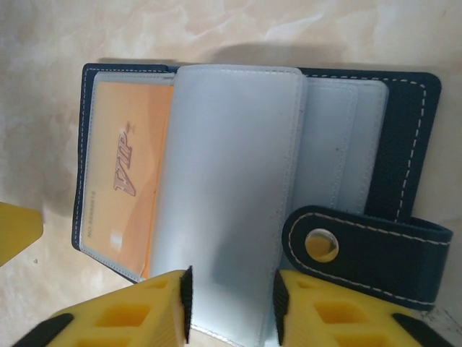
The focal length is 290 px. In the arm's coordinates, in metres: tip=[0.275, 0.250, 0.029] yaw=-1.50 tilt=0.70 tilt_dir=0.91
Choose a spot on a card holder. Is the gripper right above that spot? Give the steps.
Card holder: pixel (411, 144)
Spot straight below the gripper: (242, 278)
Error right in the picture ≈ 0.050 m
Error up in the picture ≈ 0.044 m
Picture right, in the arm's axes = (cos(yaw), sin(yaw)) = (cos(-1.50), sin(-1.50)) = (0.071, -0.997)
Picture up, in the arm's axes = (-sin(yaw), cos(yaw)) = (0.997, 0.071)
Move = error right · picture right + error up · picture up = 0.050 · (0.071, -0.997) + 0.044 · (0.997, 0.071) = (0.047, -0.047) m
Goal = tip + move = (0.275, 0.250) + (0.047, -0.047) = (0.322, 0.203) m
Length of the move = √(0.047² + (-0.047)²) = 0.066 m
Lined up (within 0.02 m)? 0.066 ≥ 0.02, so no
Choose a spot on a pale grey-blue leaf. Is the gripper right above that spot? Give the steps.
Pale grey-blue leaf: pixel (231, 181)
Spot straight below the gripper: (242, 278)
Error right in the picture ≈ -0.004 m
Error up in the picture ≈ 0.033 m
Picture right, in the arm's axes = (cos(yaw), sin(yaw)) = (cos(-1.50), sin(-1.50)) = (0.071, -0.997)
Picture up, in the arm's axes = (-sin(yaw), cos(yaw)) = (0.997, 0.071)
Move = error right · picture right + error up · picture up = -0.004 · (0.071, -0.997) + 0.033 · (0.997, 0.071) = (0.033, 0.006) m
Goal = tip + move = (0.275, 0.250) + (0.033, 0.006) = (0.308, 0.256) m
Length of the move = √(0.033² + 0.006²) = 0.034 m
Lined up (within 0.02 m)? 0.034 ≥ 0.02, so no
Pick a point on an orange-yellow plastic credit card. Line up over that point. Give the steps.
Orange-yellow plastic credit card: pixel (126, 173)
Spot straight below the gripper: (242, 278)
Error right in the picture ≈ -0.063 m
Error up in the picture ≈ 0.037 m
Picture right, in the arm's axes = (cos(yaw), sin(yaw)) = (cos(-1.50), sin(-1.50)) = (0.071, -0.997)
Picture up, in the arm's axes = (-sin(yaw), cos(yaw)) = (0.997, 0.071)
Move = error right · picture right + error up · picture up = -0.063 · (0.071, -0.997) + 0.037 · (0.997, 0.071) = (0.032, 0.065) m
Goal = tip + move = (0.275, 0.250) + (0.032, 0.065) = (0.307, 0.315) m
Length of the move = √(0.032² + 0.065²) = 0.072 m
Lined up to begin with (within 0.02 m)? 0.072 ≥ 0.02, so no
